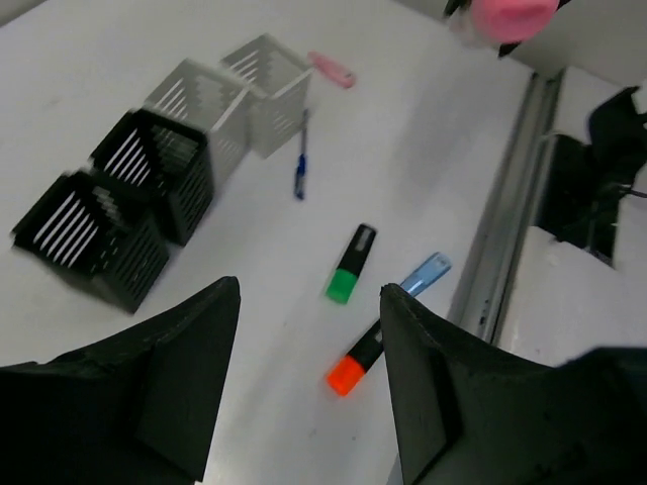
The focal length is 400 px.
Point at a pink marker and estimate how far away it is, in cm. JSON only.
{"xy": [331, 69], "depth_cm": 59.8}
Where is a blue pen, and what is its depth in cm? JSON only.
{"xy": [301, 168], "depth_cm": 50.8}
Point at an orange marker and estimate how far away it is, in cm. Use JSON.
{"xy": [359, 359], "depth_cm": 40.2}
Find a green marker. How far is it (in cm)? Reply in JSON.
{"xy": [350, 264], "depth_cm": 44.9}
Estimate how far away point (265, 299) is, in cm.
42.9
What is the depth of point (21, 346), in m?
0.37
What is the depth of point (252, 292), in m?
0.43
